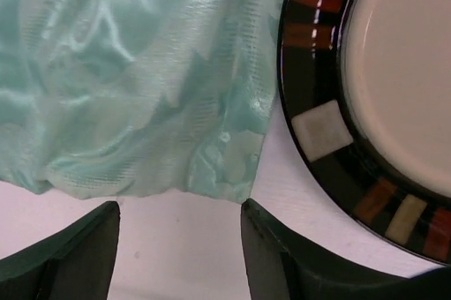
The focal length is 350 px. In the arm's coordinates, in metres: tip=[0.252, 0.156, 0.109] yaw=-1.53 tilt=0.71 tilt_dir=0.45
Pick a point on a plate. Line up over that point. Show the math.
Plate: pixel (428, 221)
Spot straight below the gripper: (223, 164)
Gap right in the picture ≈ 0.113 m
Gap up in the picture ≈ -0.022 m
Picture right, in the arm's axes = (cos(yaw), sin(yaw)) = (cos(-1.53), sin(-1.53)) = (0.041, -0.999)
Picture up, in the arm's axes = (-sin(yaw), cos(yaw)) = (0.999, 0.041)
Move = gap right × picture right + gap up × picture up = 0.113 × (0.041, -0.999) + (-0.022) × (0.999, 0.041) = (-0.017, -0.114) m
Target = tip + move = (0.252, 0.156) + (-0.017, -0.114) = (0.235, 0.042) m
Length of the move = √((-0.017)² + (-0.114)²) = 0.115 m
Already lined up (within 0.02 m)? 0.115 ≥ 0.02, so no
